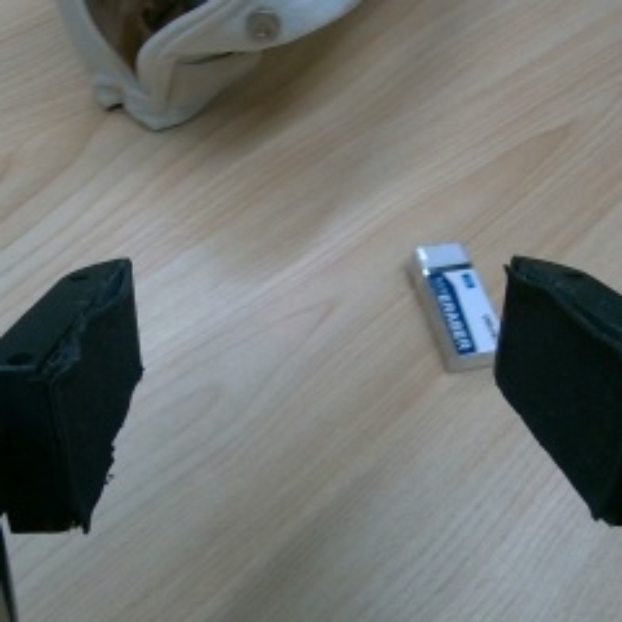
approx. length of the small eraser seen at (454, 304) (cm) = 4
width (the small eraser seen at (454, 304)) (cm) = 2
